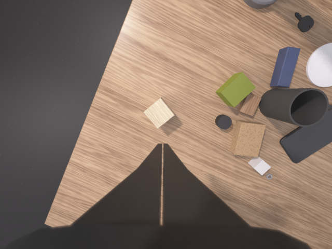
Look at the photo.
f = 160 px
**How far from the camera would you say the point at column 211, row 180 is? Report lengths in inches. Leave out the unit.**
16.0

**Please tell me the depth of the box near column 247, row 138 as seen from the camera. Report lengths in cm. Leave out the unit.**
35.1

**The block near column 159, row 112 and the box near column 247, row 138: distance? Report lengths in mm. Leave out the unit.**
204

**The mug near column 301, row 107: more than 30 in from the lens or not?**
Nope.

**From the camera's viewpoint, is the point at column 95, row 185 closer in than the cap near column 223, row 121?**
Nope.

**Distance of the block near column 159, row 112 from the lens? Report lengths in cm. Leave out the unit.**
32.4

